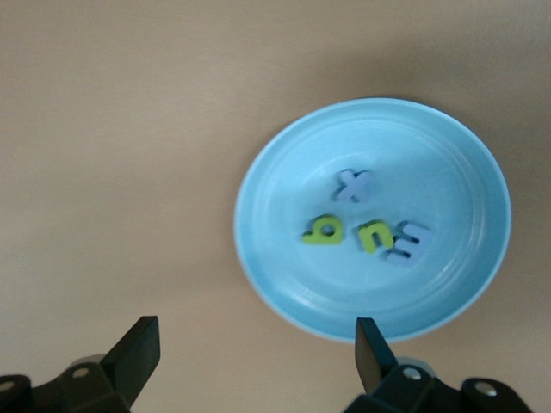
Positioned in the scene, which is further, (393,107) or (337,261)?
(337,261)

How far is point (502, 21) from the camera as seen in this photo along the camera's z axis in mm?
215

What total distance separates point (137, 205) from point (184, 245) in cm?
5.5

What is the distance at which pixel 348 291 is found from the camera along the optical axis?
29.6 cm

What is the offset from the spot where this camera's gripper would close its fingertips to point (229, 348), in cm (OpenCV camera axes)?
(-4.0, 8.0, 17.8)

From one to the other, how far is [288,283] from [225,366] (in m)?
0.13

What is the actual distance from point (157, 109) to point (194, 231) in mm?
107

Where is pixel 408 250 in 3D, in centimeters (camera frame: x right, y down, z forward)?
(10.4, 3.2, 26.6)

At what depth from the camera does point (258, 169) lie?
0.25 m

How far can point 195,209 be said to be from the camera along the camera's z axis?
0.29 metres

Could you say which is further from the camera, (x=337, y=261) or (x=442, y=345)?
(x=442, y=345)

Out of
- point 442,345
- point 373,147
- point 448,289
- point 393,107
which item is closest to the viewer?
point 393,107

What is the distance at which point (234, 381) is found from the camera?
1.174 ft

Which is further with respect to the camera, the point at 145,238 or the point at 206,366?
the point at 206,366

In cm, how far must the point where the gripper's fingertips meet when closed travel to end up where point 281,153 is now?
13.8

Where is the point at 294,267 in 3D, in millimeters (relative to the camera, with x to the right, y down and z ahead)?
(14, 50, 293)

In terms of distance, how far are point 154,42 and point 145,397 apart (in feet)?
1.23

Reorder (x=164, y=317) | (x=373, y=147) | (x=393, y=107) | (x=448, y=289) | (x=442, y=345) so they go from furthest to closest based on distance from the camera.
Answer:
(x=164, y=317) > (x=442, y=345) > (x=448, y=289) > (x=373, y=147) > (x=393, y=107)

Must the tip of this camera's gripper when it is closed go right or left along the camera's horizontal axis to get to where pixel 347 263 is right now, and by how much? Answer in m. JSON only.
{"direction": "right", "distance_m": 0.070}

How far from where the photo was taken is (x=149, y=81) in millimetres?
257

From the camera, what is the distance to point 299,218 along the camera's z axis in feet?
0.91

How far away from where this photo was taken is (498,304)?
285mm

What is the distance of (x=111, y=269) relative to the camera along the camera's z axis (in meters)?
0.33

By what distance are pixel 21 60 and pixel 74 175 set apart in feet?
0.32

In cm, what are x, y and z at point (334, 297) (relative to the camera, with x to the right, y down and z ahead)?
(5.0, 7.8, 29.8)

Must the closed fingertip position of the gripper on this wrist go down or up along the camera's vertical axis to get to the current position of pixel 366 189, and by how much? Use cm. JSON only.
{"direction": "up", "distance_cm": 7.8}

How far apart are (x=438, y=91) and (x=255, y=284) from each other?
0.660 ft
